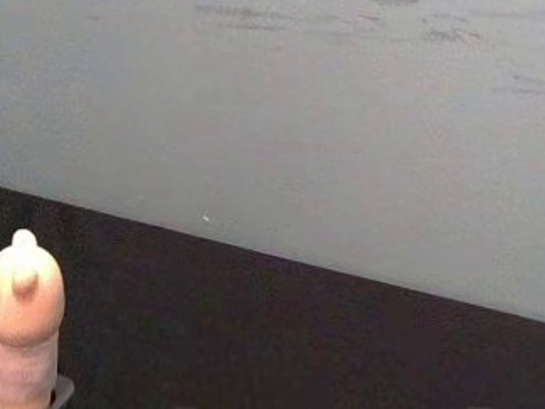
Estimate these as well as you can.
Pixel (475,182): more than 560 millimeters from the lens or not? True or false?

False

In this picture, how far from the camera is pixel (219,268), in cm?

Roughly 43.5 centimeters from the viewpoint.

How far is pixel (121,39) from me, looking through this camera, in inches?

Around 17.4 inches.

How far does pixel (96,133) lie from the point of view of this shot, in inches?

It's about 19.0 inches away.

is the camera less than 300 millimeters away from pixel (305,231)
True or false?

False

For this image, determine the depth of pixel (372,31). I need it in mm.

The camera is 380 millimeters from pixel (372,31).

